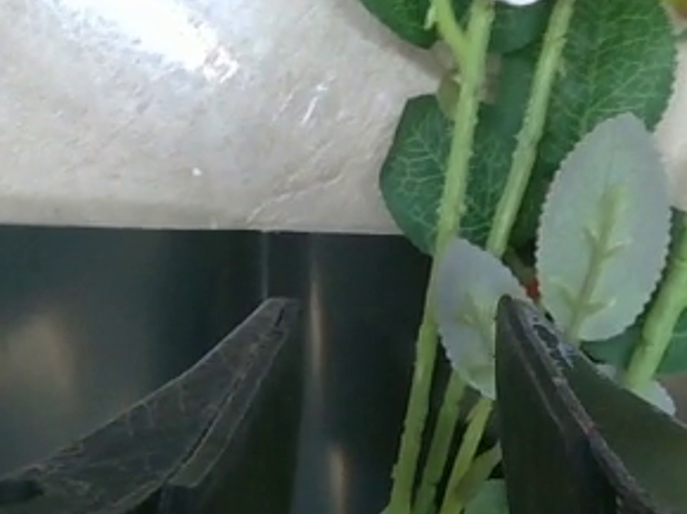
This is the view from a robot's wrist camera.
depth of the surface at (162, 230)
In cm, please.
21

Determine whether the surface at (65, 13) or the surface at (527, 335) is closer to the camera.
surface at (527, 335)

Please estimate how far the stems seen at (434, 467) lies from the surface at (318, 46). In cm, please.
9

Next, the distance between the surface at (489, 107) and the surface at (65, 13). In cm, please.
10

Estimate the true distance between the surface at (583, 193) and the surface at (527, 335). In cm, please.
4

